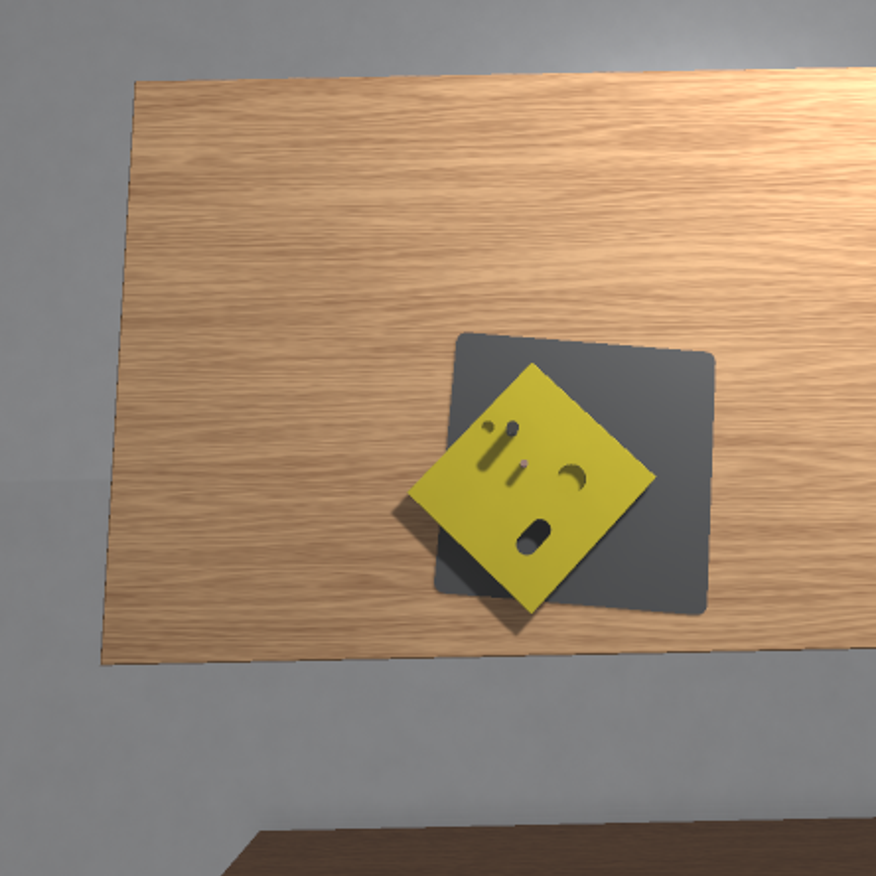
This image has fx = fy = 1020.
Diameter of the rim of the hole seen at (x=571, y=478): 0.029 m
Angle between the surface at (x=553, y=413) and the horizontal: 0 deg
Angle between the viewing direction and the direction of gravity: 8 deg
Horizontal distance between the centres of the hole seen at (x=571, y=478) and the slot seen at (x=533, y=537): 0.070 m
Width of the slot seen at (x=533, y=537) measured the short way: 0.022 m
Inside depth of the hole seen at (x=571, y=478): 0.008 m
